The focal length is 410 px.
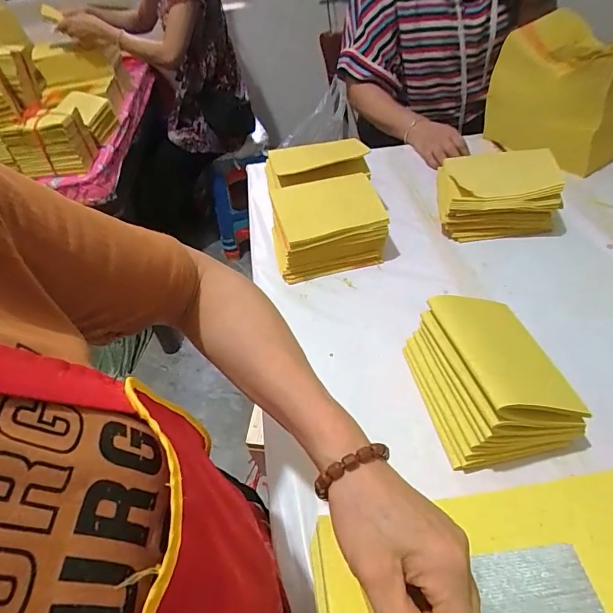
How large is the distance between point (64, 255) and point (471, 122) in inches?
43.21

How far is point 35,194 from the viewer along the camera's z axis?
8.51 inches

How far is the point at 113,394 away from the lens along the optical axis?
7.53 inches

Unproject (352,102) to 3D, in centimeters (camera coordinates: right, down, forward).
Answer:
(12.1, -53.6, 107.4)

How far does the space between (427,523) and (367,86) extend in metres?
1.034

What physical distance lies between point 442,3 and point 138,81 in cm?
136.9

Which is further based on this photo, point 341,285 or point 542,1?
point 542,1

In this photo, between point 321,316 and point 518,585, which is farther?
point 321,316

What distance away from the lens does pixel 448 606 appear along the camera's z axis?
199 millimetres

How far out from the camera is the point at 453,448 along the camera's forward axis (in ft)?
1.427

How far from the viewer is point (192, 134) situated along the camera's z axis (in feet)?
5.445

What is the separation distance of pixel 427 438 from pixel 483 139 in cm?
72.0

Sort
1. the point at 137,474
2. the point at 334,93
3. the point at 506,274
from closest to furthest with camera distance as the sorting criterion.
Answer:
the point at 137,474, the point at 506,274, the point at 334,93

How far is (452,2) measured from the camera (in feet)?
3.007

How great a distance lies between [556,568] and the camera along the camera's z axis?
259 millimetres

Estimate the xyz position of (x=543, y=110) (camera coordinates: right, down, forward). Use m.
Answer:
(0.463, -0.384, 0.800)

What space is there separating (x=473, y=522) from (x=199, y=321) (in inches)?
9.50

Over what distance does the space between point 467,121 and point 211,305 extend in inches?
40.01

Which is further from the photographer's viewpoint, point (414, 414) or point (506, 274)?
point (506, 274)

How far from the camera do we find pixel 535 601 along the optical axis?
0.820 ft

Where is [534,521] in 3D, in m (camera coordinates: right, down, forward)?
(0.153, 0.145, 0.276)

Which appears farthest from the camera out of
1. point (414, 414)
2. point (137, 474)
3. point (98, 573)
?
point (414, 414)

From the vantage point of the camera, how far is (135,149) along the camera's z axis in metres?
1.781
